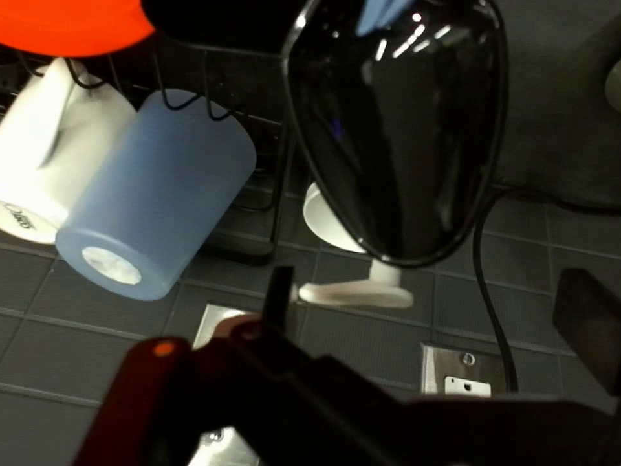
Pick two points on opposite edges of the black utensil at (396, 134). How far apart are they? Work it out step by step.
Actual size ≈ 4.9 cm
Opposite edges: (297, 134), (502, 134)
Apparent size = 502 - 297 = 205 px
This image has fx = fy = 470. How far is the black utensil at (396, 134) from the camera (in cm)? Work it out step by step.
Depth = focal length × actual size / apparent size = 470 × 4.9 / 205 = 11.2 cm
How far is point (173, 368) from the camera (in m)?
0.099
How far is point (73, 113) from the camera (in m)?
0.293
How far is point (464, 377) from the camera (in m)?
0.347
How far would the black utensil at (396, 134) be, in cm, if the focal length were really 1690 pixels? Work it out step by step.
Depth = focal length × actual size / apparent size = 1690 × 4.9 / 205 = 40.4 cm
